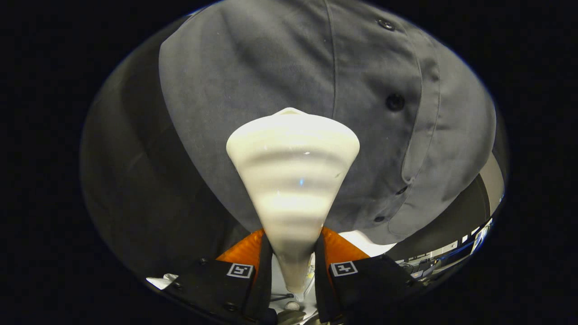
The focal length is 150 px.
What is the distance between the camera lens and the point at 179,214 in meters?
0.168

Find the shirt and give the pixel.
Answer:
(253, 76)

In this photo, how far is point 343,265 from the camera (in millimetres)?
68

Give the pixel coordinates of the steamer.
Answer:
(293, 180)
